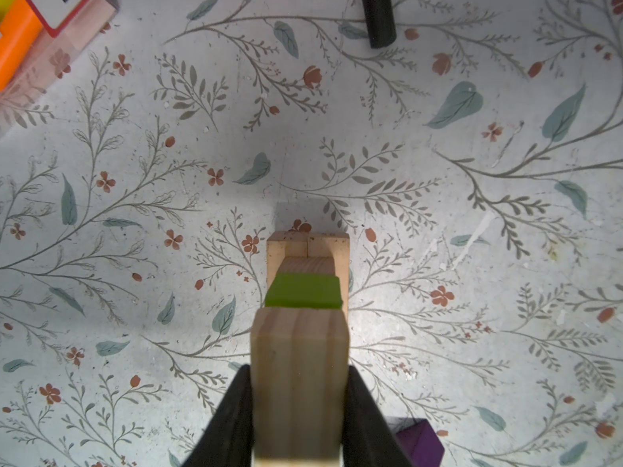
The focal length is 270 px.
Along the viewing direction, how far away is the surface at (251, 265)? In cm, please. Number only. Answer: 19.1
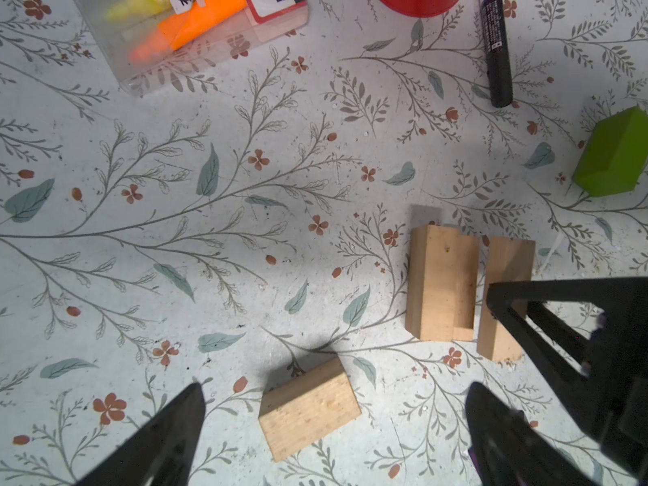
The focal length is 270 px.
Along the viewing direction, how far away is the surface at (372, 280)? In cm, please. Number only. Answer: 21.2
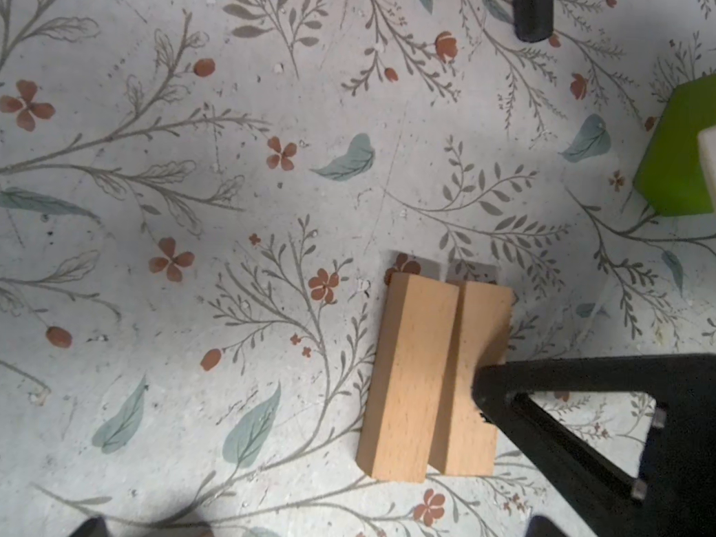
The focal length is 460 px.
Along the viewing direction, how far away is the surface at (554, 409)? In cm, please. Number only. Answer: 23.6
